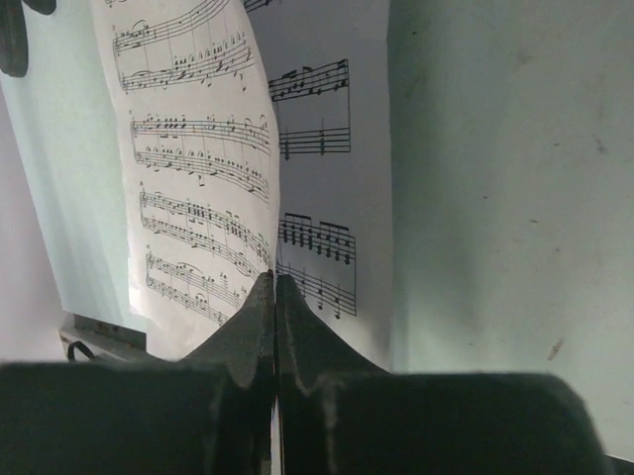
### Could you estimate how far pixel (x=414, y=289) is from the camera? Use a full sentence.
Pixel (x=414, y=289) sits 13.4 cm from the camera.

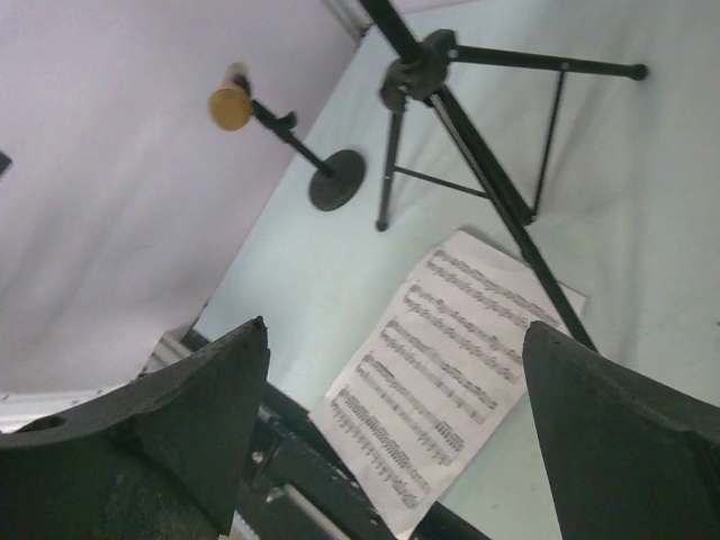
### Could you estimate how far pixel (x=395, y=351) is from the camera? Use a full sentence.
Pixel (x=395, y=351) sits 58.3 cm from the camera.

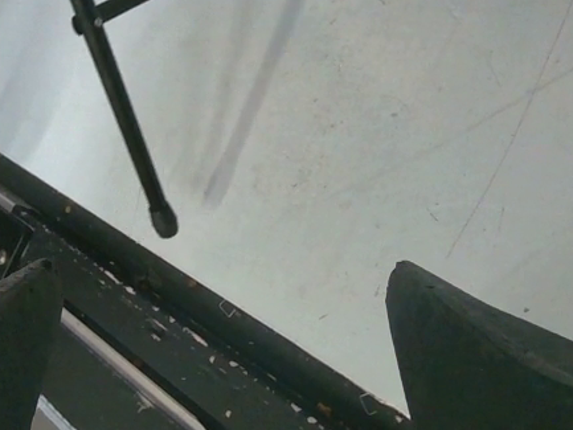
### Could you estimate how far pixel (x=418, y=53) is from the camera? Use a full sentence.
Pixel (x=418, y=53) sits 39.5 cm from the camera.

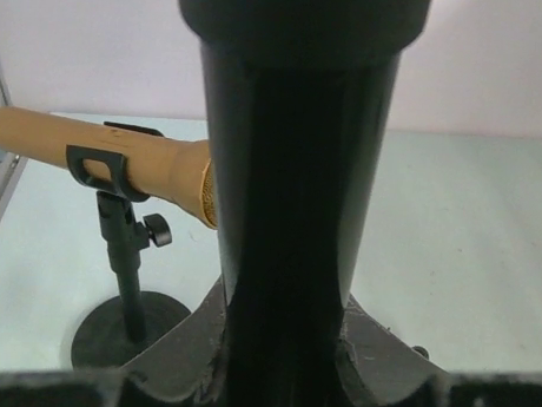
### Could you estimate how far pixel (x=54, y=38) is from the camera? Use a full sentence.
Pixel (x=54, y=38) sits 65.8 cm from the camera.

